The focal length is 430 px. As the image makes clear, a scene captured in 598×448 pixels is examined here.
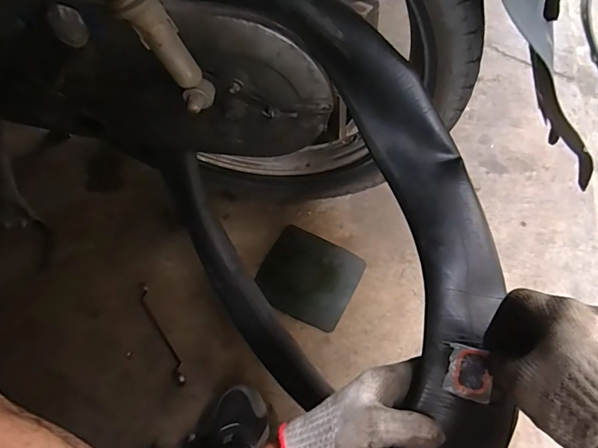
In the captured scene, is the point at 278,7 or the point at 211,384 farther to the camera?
the point at 211,384

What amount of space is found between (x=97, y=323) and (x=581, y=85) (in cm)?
118.0

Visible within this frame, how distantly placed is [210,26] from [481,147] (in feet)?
2.14

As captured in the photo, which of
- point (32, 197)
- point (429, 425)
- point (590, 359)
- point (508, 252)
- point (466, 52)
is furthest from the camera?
point (32, 197)

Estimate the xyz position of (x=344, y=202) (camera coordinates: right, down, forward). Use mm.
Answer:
(92, -42, 829)

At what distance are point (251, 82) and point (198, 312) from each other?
399mm

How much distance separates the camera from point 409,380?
33.0cm

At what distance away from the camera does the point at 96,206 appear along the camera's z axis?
0.88 m

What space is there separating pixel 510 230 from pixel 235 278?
523 mm

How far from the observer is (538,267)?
0.73 meters

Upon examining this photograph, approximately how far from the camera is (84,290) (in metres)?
0.80

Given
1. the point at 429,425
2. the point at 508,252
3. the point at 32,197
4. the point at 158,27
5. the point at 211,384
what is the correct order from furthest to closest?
the point at 32,197
the point at 508,252
the point at 211,384
the point at 158,27
the point at 429,425

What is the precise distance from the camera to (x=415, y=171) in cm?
42.4

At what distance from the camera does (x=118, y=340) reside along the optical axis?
0.73 m

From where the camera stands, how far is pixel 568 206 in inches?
31.41

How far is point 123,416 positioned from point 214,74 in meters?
0.52

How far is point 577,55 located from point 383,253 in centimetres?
78.7

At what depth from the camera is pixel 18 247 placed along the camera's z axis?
0.79m

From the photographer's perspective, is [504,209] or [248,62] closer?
[248,62]

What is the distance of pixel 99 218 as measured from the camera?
868 millimetres

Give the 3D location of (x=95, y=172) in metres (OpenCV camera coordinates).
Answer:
(-0.394, -0.100, 0.891)

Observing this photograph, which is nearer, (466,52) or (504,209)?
(466,52)

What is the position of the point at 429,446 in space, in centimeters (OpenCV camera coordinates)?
(9.6, 16.3, 29.7)
